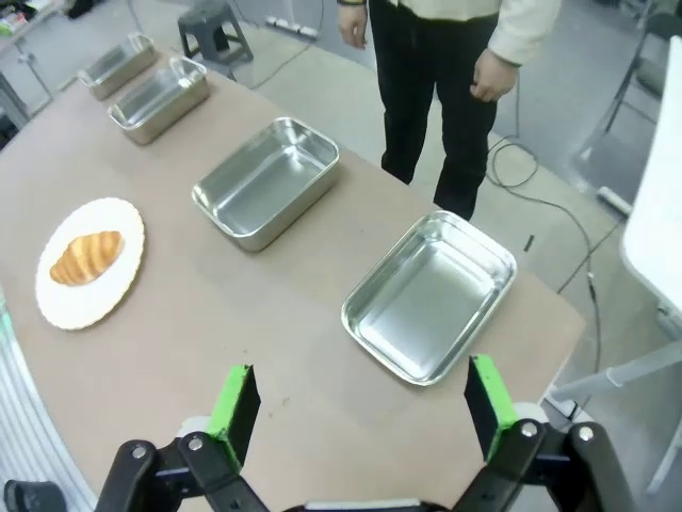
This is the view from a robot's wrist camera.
Q: What's the camera's distance to point column 102, row 319, in centimetres?
A: 46.5 centimeters
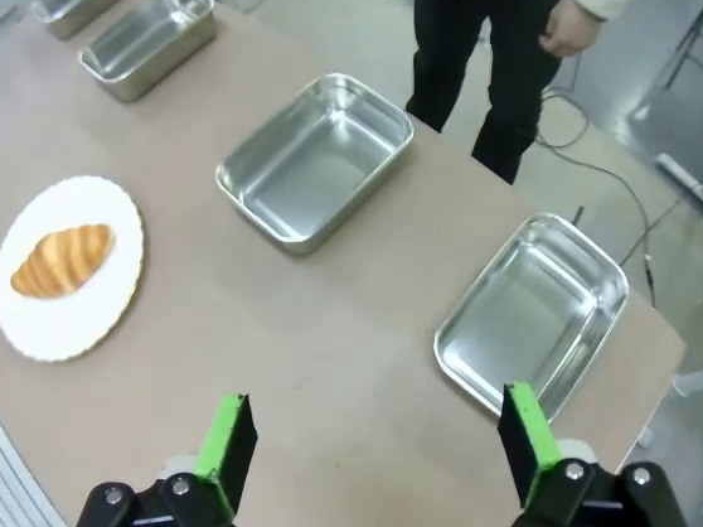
Q: What's the camera's distance to point column 258, row 249, in centimetres?
A: 45.5 centimeters
